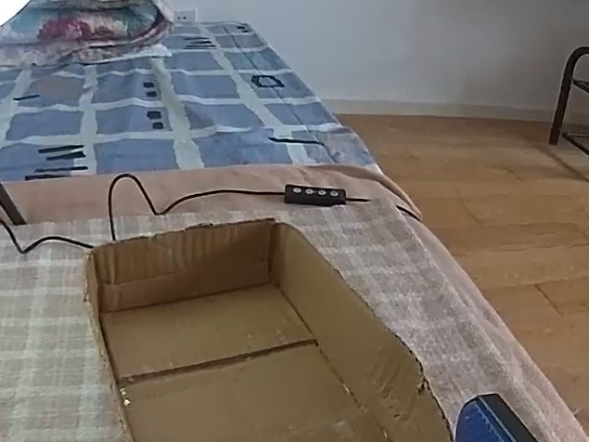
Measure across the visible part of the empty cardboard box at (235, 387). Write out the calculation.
Real size ≈ 18.2 cm
Edge pixels: (126, 430), (388, 328)
Apparent size = √((388 − 126)² + (430 − 328)²) = 281 px
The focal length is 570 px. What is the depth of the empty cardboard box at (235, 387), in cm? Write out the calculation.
Depth = focal length × real size / apparent size = 570 × 18.2 / 281 = 36.9 cm
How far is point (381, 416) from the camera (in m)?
0.350
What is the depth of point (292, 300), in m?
0.458
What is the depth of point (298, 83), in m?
1.088
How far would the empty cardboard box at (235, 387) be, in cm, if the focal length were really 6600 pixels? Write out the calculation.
Depth = focal length × real size / apparent size = 6600 × 18.2 / 281 = 427.5 cm
